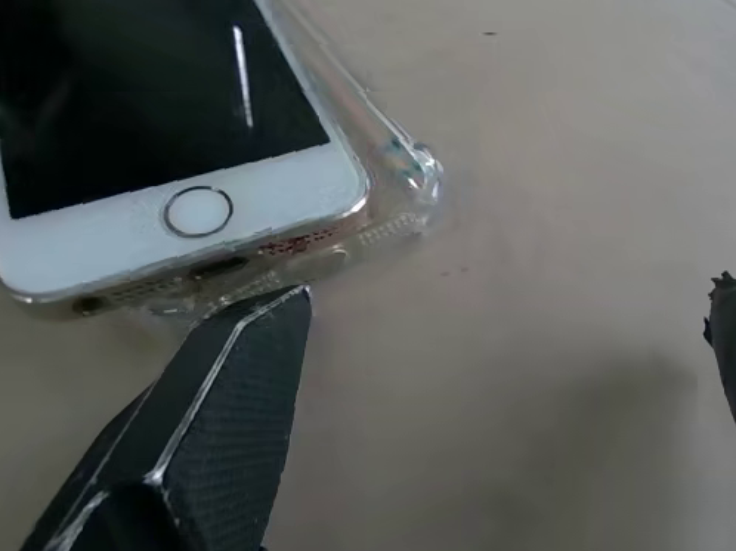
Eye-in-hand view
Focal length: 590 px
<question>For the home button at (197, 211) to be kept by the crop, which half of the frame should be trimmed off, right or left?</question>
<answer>Right</answer>
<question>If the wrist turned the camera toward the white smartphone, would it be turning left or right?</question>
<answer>Left</answer>
